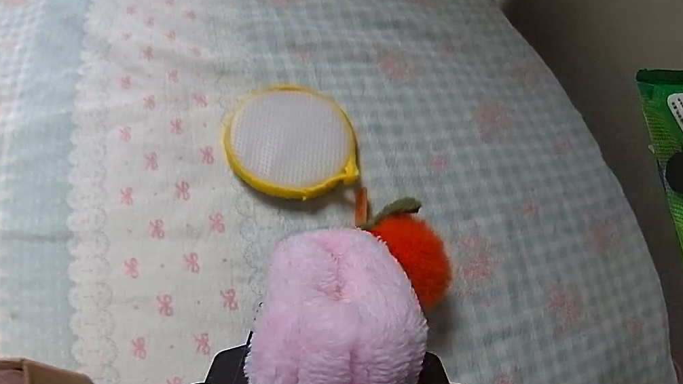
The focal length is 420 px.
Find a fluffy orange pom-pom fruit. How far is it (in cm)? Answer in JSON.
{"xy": [409, 239], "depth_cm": 26.4}
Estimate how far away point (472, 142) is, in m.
0.379
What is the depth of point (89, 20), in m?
0.378
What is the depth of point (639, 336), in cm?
31.8
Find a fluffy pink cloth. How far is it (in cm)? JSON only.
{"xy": [337, 349], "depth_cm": 7.6}
